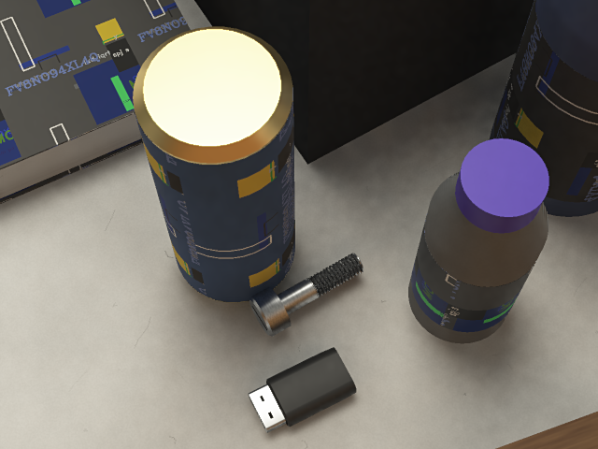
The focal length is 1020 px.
The bottle @ (x=480, y=241) sits 359 millimeters from the camera.
The bolt @ (x=301, y=294) is at a depth of 432 millimeters.
The estimated depth of the spot at pixel (x=574, y=94) from the camera is 382 millimeters.
The image puts the can @ (x=221, y=157) at a depth of 327 millimeters.
The range from the camera to the plug @ (x=303, y=390) is 418 millimeters.
Of the spot at pixel (x=178, y=259) and the spot at pixel (x=500, y=61), the one nearer the lens is the spot at pixel (x=178, y=259).
